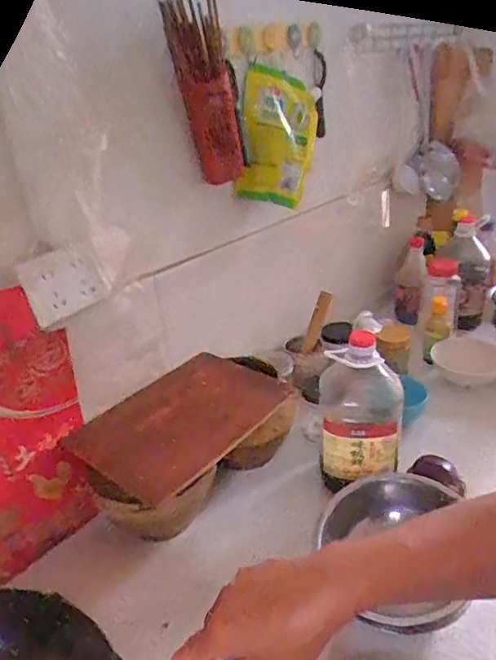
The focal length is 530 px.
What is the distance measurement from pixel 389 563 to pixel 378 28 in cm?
105.7

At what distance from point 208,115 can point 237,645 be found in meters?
0.735

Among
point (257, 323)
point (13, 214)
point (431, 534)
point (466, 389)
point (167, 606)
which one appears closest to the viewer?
point (431, 534)

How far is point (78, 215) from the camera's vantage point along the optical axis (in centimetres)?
70.8

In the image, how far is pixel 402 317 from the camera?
1430 millimetres

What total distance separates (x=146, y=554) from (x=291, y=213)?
651mm

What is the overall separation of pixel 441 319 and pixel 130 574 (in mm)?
808

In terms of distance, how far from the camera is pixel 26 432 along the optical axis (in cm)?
73.0

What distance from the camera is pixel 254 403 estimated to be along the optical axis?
889 millimetres

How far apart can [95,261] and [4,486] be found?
33.3cm

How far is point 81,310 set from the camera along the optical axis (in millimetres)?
722

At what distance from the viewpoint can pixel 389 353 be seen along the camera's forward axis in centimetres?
112.4

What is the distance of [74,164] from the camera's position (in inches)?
27.22

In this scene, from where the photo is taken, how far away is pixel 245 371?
0.896 meters

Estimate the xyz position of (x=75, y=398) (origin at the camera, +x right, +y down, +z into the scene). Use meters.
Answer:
(-0.249, 0.099, 0.763)

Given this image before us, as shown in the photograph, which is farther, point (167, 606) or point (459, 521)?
point (167, 606)

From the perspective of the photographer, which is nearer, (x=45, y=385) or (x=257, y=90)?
(x=45, y=385)

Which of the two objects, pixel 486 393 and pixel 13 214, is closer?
pixel 13 214

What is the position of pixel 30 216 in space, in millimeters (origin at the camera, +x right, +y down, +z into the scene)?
(-277, -145, 675)

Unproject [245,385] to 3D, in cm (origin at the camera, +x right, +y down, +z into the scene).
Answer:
(-0.5, 9.4, 88.9)

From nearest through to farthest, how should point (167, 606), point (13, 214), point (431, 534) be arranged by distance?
point (431, 534), point (13, 214), point (167, 606)

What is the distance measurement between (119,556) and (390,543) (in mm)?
580

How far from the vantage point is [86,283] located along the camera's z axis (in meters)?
0.724
